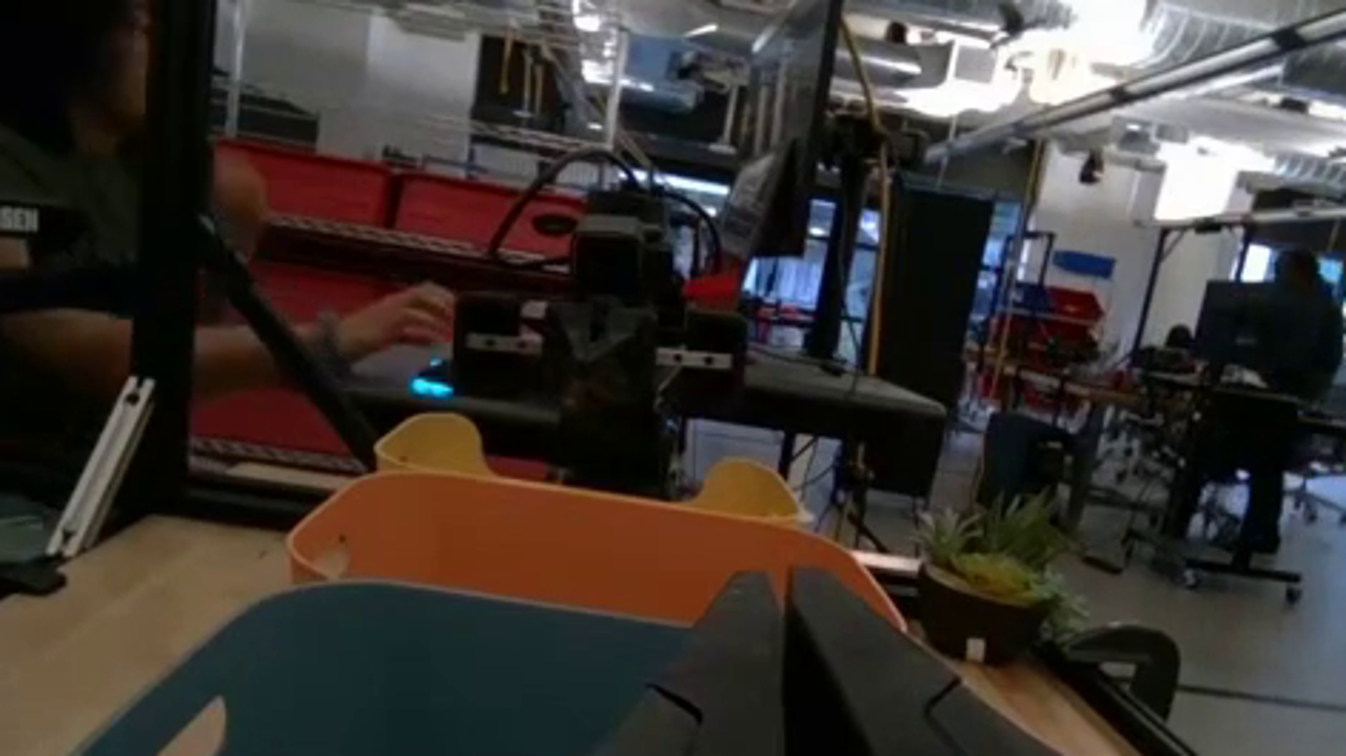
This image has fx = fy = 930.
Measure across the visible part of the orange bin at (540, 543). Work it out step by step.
True size ≈ 28.5 cm
Opposite edges: (302, 521), (869, 580)
Size in pixels = √((869 - 302)² + (580 - 521)²) = 570 px
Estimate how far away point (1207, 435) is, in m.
4.369
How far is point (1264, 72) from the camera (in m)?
4.407
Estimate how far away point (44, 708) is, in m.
0.445
